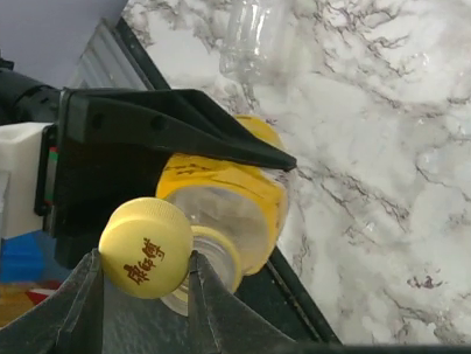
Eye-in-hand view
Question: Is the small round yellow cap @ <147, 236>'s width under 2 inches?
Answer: Yes.

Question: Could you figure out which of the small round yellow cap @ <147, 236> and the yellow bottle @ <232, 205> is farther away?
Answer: The yellow bottle.

